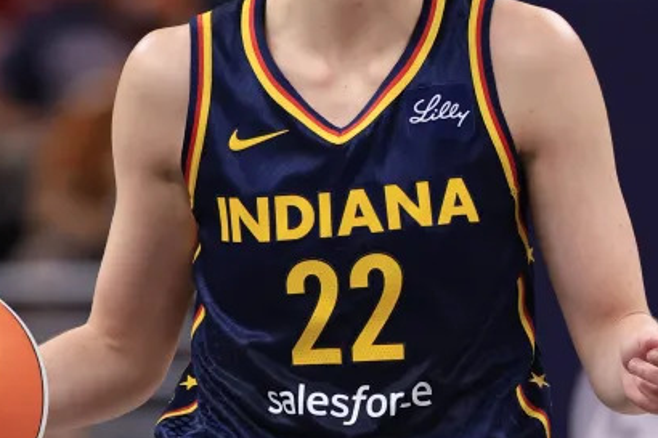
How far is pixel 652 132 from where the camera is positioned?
42.7 feet

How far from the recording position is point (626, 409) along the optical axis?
25.1 ft

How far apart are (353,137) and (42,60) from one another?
13520 millimetres

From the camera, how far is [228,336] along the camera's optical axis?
7882mm

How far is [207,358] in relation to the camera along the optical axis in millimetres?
8003

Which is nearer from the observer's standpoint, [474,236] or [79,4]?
[474,236]

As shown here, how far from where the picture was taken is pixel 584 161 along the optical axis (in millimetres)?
7825

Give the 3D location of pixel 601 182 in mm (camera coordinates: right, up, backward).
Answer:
(424, 58, -7853)

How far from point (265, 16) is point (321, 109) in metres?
0.42

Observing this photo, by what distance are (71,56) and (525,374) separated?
43.8 feet

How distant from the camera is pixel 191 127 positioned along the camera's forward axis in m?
8.02

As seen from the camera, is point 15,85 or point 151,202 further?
point 15,85

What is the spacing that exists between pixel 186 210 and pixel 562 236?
725 millimetres

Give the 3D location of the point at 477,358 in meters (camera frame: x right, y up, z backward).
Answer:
(0.23, -0.21, -7.74)

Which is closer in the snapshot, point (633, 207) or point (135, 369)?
point (135, 369)

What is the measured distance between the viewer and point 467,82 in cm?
785

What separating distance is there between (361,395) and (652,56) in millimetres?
5496

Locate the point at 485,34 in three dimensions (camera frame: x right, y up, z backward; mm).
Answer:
(248, 292, -7970)

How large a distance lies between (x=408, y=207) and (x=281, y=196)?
0.21 metres

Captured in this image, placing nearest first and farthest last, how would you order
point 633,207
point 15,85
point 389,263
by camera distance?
point 389,263, point 633,207, point 15,85

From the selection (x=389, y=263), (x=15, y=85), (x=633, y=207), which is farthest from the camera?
(x=15, y=85)

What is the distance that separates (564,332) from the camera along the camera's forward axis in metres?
12.6

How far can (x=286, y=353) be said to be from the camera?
25.4ft
